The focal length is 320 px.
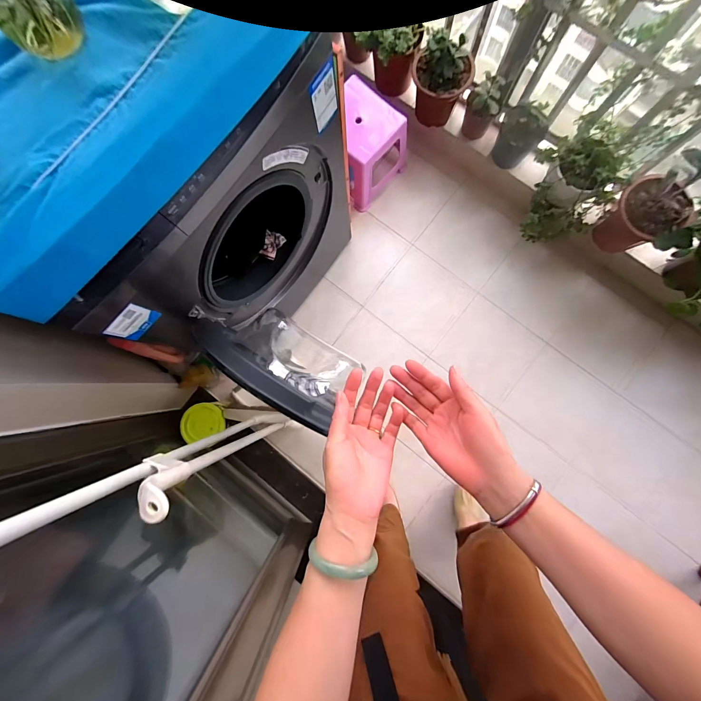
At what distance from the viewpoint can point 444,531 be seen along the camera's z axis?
1122 millimetres

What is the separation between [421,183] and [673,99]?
0.693m

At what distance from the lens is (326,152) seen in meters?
0.699

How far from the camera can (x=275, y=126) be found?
1.703 ft

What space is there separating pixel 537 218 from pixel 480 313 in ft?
1.117

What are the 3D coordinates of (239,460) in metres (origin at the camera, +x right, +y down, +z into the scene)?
(-0.372, 0.369, 1.079)

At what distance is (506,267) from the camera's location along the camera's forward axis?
49.93 inches

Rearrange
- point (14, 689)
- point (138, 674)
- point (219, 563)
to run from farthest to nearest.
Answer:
1. point (219, 563)
2. point (138, 674)
3. point (14, 689)

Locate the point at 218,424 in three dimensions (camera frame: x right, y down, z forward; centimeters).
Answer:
(-40.7, 22.7, 99.1)

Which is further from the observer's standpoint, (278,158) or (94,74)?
(278,158)

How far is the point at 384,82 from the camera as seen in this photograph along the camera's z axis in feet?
3.594

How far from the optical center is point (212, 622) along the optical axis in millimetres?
923

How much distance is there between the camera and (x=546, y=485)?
1.106m

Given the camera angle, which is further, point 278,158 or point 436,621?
point 436,621

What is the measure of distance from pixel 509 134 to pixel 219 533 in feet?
5.212

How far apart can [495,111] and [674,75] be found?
414 millimetres

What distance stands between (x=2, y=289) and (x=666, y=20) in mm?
1281

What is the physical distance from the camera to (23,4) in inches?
13.60

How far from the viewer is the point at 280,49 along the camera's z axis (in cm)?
44.7

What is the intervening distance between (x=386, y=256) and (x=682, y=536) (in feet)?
4.574

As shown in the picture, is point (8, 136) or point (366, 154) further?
point (366, 154)

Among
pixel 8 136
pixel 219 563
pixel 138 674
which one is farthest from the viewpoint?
pixel 219 563

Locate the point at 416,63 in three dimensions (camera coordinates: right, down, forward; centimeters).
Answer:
(20.6, -89.9, 100.8)
